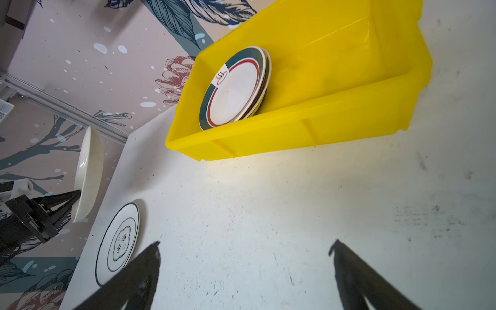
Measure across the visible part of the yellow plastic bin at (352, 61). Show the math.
Physical size ≈ 37.7 cm
Edge pixels: (183, 89), (429, 54)
Apparent size = √((429 − 183)² + (89 − 54)²) = 248 px
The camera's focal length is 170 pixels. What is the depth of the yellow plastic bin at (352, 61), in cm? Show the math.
Depth = focal length × physical size / apparent size = 170 × 37.7 / 248 = 25.8 cm
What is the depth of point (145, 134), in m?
0.682
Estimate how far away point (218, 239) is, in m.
0.294
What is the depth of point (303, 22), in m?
0.321
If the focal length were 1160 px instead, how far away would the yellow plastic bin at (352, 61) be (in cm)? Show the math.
Depth = focal length × physical size / apparent size = 1160 × 37.7 / 248 = 176.3 cm
